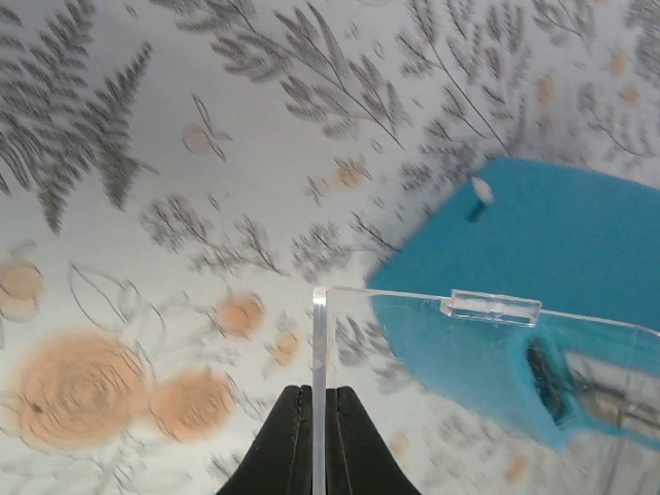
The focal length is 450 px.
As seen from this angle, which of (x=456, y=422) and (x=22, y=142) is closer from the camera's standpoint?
(x=22, y=142)

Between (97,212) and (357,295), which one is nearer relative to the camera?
(97,212)

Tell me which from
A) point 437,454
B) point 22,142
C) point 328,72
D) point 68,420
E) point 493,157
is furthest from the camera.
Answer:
point 437,454

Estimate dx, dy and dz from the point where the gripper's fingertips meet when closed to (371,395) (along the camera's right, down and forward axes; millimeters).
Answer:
(22, 37, 122)

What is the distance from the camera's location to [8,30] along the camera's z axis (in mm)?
111

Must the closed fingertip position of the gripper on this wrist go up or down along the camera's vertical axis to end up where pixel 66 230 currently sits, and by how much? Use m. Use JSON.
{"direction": "up", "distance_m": 0.039}

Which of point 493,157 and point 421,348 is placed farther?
point 493,157

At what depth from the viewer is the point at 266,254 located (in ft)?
0.55

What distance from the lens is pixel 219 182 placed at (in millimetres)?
151

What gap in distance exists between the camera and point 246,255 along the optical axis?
0.16m

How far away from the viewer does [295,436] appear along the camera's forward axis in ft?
0.23

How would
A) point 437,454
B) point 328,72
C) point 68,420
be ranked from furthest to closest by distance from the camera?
point 437,454, point 328,72, point 68,420

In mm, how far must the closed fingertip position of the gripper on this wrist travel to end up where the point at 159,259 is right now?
81

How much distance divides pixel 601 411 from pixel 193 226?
15.6 cm

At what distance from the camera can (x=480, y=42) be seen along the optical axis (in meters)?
0.20

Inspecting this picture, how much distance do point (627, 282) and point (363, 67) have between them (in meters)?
0.12

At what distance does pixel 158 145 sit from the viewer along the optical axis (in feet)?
0.45

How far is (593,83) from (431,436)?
221 millimetres

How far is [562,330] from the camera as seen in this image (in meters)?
0.15

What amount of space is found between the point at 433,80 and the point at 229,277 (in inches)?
4.74

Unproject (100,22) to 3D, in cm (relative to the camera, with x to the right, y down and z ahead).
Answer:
(-6.5, -6.4, 12.2)

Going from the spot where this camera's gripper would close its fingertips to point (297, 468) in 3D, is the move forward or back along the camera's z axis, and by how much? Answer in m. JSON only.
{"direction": "back", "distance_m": 0.031}

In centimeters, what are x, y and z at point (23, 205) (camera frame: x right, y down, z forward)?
(-8.7, -1.2, 12.2)

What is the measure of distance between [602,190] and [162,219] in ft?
0.54

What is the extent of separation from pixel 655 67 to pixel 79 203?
0.34 metres

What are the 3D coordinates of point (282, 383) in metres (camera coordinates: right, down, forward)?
(-0.020, 0.057, 0.186)

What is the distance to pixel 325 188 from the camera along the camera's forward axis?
0.576 ft
